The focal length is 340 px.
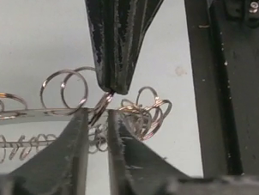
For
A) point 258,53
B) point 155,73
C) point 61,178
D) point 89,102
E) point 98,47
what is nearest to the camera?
point 61,178

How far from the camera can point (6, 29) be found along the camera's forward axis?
1.299 feet

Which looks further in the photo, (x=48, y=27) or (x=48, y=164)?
(x=48, y=27)

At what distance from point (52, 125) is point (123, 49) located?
249mm

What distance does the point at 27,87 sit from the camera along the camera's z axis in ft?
1.214

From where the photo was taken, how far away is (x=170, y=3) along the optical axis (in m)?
0.452

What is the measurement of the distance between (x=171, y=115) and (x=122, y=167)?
30.1 centimetres

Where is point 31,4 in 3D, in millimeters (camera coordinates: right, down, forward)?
(-126, -119, 416)

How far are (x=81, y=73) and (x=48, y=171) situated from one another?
0.311m

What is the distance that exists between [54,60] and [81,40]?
0.144 feet

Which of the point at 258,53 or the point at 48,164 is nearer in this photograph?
the point at 48,164

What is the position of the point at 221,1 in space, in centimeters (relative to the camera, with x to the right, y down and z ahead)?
(12.3, -13.1, 45.9)

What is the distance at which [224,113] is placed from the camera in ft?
1.322

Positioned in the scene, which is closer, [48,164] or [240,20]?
[48,164]

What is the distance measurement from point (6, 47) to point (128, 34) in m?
0.302

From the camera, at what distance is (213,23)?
1.496ft

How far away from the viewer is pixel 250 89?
0.410 meters

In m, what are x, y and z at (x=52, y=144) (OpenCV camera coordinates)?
(-0.024, 0.014, 0.102)

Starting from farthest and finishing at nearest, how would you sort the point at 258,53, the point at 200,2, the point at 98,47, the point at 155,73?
the point at 200,2 > the point at 258,53 > the point at 155,73 > the point at 98,47

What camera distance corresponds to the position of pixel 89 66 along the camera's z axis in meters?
0.392

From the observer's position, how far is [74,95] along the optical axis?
0.376 meters

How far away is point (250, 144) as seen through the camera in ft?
1.253

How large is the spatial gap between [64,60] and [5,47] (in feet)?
0.239
